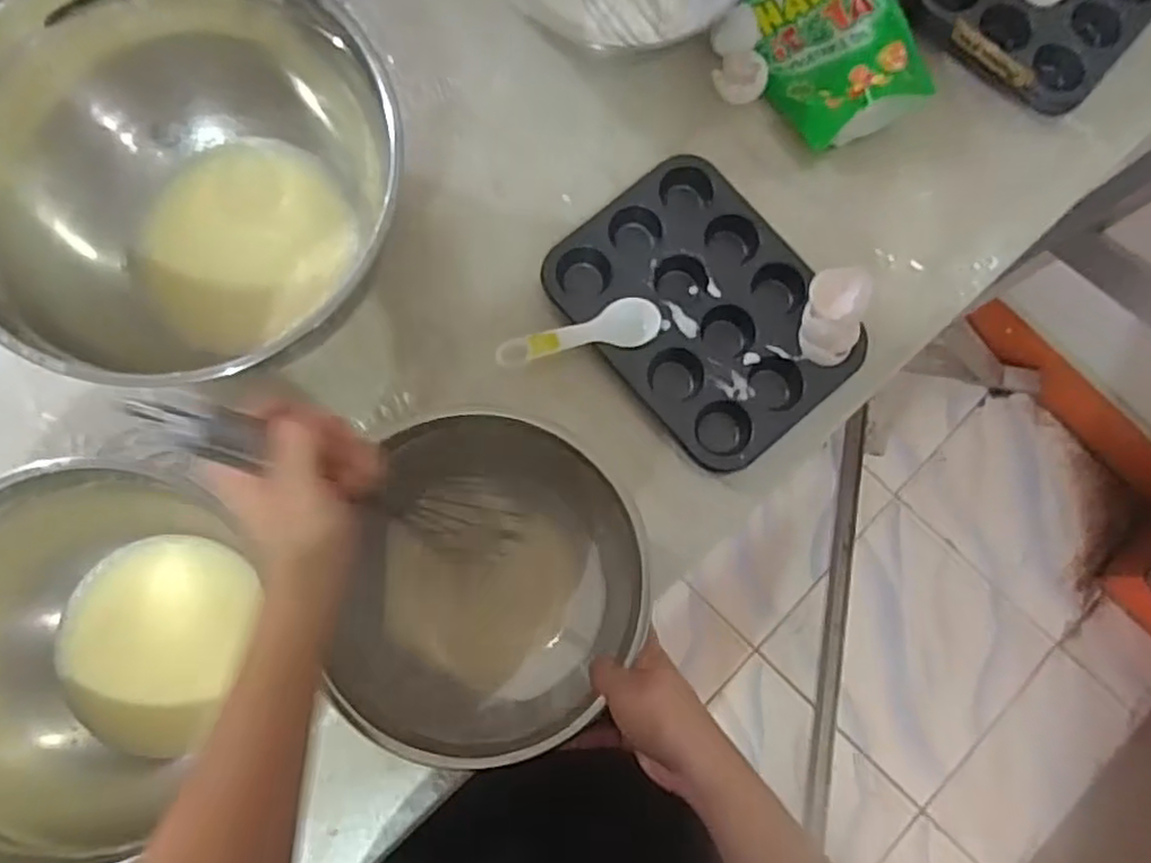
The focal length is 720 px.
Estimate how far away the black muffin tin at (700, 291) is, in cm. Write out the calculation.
Edge pixels: (606, 205), (802, 420)
Physical size parallel to the image plane ~ 25.5 cm
Size in the image = sqrt((802 - 606)**2 + (420 - 205)**2) = 291 px
Depth = focal length * physical size / size in the image = 720 * 25.5 / 291 = 63.1 cm
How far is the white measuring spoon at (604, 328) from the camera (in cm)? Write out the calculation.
Edge pixels: (496, 350), (662, 322)
Physical size parallel to the image plane ~ 14.5 cm
Size in the image = sqrt((662 - 496)**2 + (350 - 322)**2) = 168 px
Depth = focal length * physical size / size in the image = 720 * 14.5 / 168 = 62.1 cm
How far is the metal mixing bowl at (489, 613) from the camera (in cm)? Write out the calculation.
Edge pixels: (489, 412), (489, 768)
Physical size parallel to the image plane ~ 26.4 cm
Size in the image = 768 - 412 = 356 px
Depth = focal length * physical size / size in the image = 720 * 26.4 / 356 = 53.4 cm
